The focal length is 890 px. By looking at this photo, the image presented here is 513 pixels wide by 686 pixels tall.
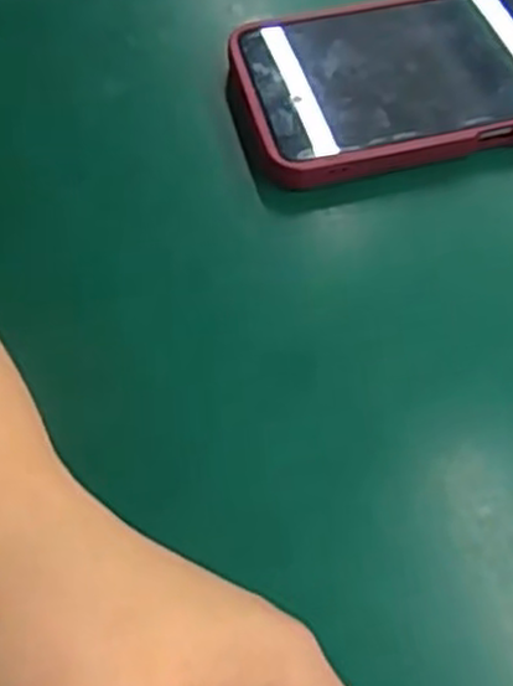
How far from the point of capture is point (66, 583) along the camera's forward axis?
0.189 metres

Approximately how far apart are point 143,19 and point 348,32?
91 mm

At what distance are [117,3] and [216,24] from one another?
4.7 cm

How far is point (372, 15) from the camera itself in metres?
0.361

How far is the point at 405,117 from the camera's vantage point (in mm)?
343

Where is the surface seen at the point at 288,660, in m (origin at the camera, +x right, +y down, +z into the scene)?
(0.007, 0.068, 0.199)

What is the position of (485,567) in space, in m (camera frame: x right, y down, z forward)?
(0.071, 0.069, 0.280)

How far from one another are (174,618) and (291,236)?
19.0 cm

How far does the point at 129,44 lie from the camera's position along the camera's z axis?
1.217 ft

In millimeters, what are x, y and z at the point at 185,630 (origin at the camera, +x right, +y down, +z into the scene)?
(-15, 59, 190)

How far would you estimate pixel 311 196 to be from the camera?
34.6 cm

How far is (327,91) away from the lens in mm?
348

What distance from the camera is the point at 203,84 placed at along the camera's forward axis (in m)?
0.361

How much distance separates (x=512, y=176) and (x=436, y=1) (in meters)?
0.083

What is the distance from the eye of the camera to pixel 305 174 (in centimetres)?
32.8

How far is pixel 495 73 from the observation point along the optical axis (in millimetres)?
350
